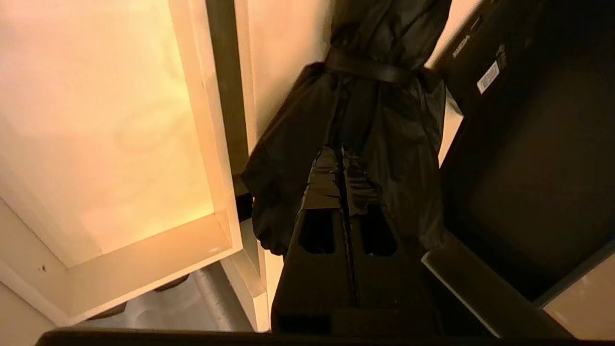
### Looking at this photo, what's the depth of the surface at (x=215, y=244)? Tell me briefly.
The surface at (x=215, y=244) is at a depth of 15.6 in.

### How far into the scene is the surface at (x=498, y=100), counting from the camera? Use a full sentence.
From where the picture was taken, the surface at (x=498, y=100) is about 21.3 in away.

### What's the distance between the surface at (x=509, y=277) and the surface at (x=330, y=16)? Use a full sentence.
The surface at (x=330, y=16) lies at a distance from the surface at (x=509, y=277) of about 25.6 in.

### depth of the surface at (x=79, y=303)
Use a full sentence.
The z-distance from the camera to the surface at (x=79, y=303) is 12.9 in.

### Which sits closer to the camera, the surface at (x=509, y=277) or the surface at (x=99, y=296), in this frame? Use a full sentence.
Checking the surface at (x=509, y=277) against the surface at (x=99, y=296), the one with less depth is the surface at (x=99, y=296).

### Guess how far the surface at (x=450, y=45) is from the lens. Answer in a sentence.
The camera's distance to the surface at (x=450, y=45) comes out to 14.1 in.

